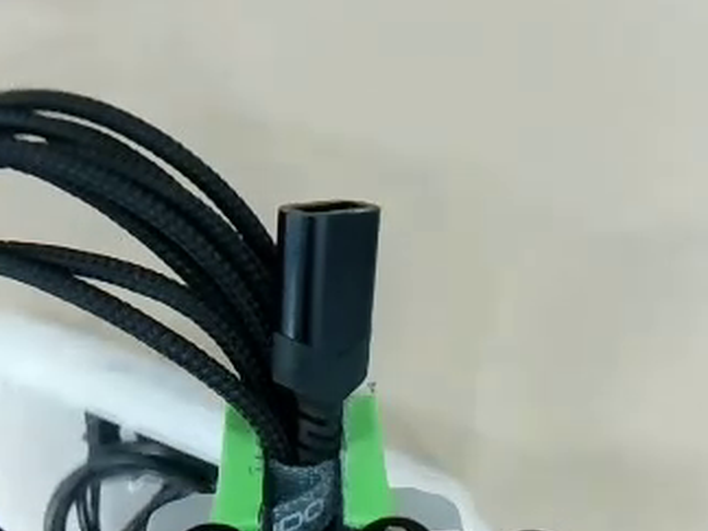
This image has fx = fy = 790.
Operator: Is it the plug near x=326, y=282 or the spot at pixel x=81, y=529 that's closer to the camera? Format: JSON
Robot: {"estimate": "plug near x=326, y=282"}
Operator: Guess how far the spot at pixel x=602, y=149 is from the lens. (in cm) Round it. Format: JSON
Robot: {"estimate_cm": 37}
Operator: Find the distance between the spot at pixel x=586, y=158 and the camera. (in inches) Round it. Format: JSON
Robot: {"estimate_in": 15}
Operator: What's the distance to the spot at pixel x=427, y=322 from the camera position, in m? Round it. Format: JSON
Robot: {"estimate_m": 0.40}
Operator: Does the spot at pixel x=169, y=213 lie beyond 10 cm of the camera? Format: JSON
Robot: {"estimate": true}
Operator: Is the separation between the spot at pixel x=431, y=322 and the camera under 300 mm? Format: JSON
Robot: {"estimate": false}
